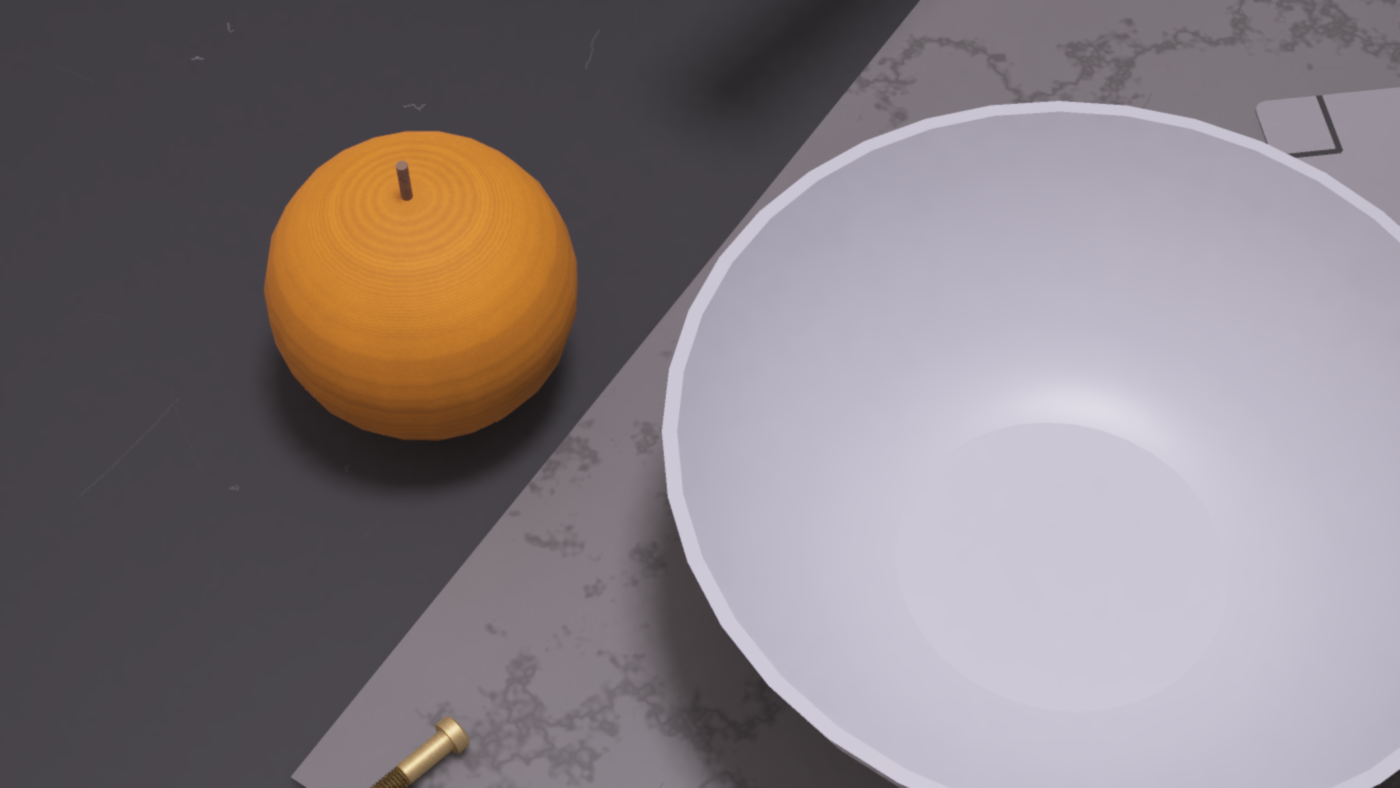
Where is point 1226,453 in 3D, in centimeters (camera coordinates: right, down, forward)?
(11.8, 1.3, 49.1)

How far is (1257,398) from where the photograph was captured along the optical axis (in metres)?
0.49

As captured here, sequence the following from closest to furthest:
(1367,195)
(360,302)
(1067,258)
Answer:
(360,302) < (1067,258) < (1367,195)

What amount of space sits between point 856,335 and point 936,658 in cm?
7.5

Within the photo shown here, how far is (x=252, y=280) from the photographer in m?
0.53

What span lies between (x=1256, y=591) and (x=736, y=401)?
0.393 ft

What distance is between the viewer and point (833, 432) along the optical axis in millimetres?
486

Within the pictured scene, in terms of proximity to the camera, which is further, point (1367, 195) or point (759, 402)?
point (1367, 195)

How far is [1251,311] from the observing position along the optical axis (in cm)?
48.9

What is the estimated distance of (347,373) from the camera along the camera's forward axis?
462 millimetres

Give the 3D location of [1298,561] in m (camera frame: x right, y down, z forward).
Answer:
(0.129, 0.036, 0.473)

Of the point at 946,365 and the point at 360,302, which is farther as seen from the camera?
the point at 946,365

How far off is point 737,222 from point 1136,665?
0.487ft

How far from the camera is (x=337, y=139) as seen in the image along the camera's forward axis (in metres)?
0.55

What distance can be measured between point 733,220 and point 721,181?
0.01m

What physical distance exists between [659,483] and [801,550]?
0.04m

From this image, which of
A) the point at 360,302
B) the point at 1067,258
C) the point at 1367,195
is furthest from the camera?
the point at 1367,195

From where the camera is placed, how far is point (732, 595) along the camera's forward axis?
429 millimetres

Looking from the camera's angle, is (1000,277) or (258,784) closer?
(258,784)

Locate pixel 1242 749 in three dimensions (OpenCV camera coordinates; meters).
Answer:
(0.109, 0.071, 0.442)

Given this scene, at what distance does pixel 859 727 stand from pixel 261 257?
0.647ft

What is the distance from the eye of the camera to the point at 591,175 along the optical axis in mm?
545

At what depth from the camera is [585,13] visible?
576mm
